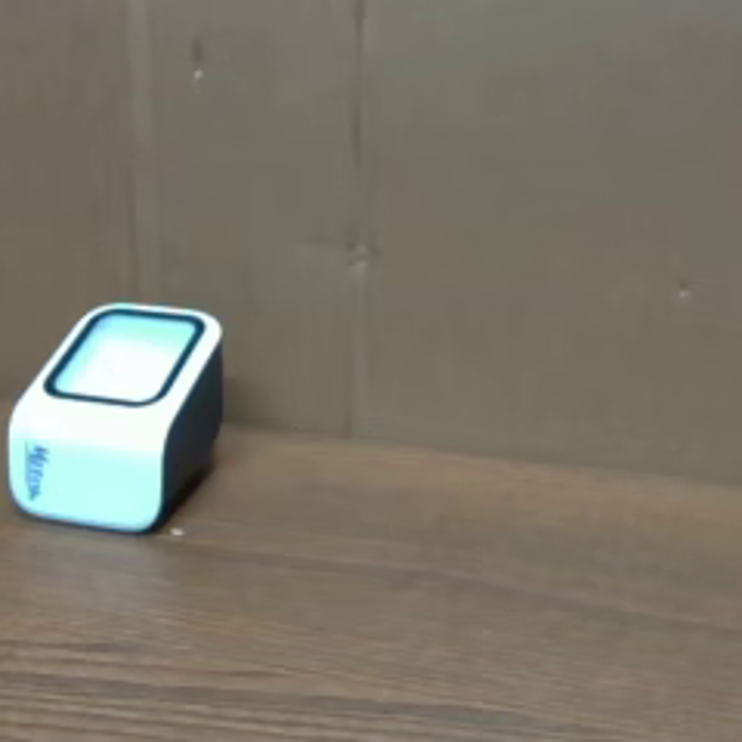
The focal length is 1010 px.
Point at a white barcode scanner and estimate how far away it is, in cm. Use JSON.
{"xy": [119, 412], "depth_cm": 52.2}
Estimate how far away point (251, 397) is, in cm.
66.8
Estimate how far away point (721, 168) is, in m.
0.54
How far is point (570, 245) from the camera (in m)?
0.58
